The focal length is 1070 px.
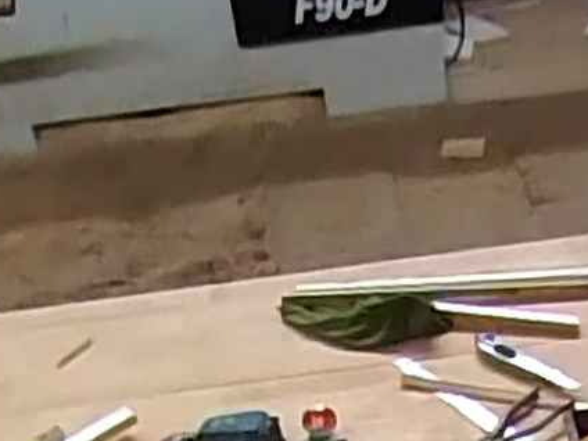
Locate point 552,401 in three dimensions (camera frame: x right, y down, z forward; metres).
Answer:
(0.376, 0.263, 1.525)

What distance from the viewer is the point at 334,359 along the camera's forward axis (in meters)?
1.726

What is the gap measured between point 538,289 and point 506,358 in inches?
9.51

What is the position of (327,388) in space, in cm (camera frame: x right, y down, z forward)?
(5.3, 26.5, 167.3)

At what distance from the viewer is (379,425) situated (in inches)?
61.08

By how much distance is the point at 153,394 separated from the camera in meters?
1.713

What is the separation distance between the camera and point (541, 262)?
1.869 meters

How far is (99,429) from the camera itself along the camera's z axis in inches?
62.85

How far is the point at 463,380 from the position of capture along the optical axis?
162.7 cm

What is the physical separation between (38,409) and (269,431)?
0.484 m

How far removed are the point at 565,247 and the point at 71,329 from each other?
892 millimetres

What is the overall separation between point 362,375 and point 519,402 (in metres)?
0.264

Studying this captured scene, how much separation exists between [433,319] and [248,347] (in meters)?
0.309

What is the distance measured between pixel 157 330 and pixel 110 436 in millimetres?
328

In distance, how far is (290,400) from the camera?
1.668m

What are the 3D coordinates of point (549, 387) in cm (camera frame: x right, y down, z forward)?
(37.7, 24.6, 154.7)

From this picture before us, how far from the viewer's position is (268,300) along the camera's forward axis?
189.7 cm

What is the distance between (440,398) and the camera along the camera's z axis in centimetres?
158.8
